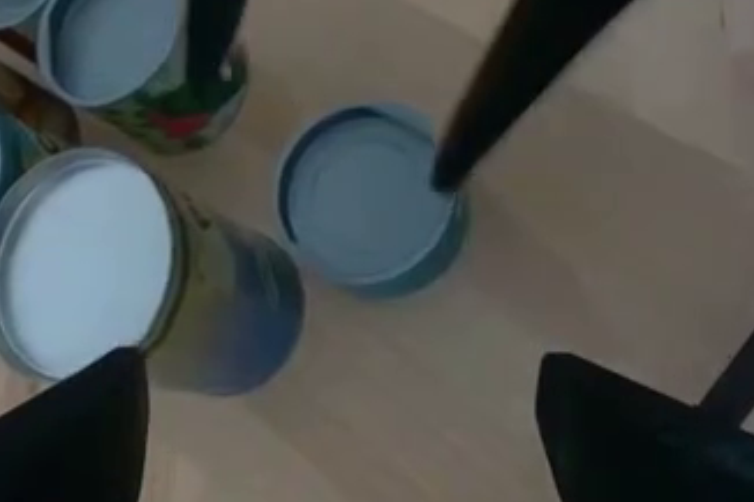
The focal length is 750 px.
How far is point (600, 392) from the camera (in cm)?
9.1
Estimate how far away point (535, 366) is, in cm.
25.3
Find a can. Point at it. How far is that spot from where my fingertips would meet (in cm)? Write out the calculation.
Where the fingertips would meet: at (361, 395), depth: about 11.0 cm
Can: at (373, 197), depth: about 25.7 cm
Ahead = object depth - fingertip depth = 25.7 - 11.0 = 14.7 cm
Right of the fingertips: about 1.8 cm
Down from the fingertips: about -4.2 cm
Total distance = sqrt(ahead^2 + right^2 + down^2) = sqrt(14.7^2 + 1.8^2 + (-4.2)^2) = 15.4 cm
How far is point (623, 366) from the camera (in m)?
0.24
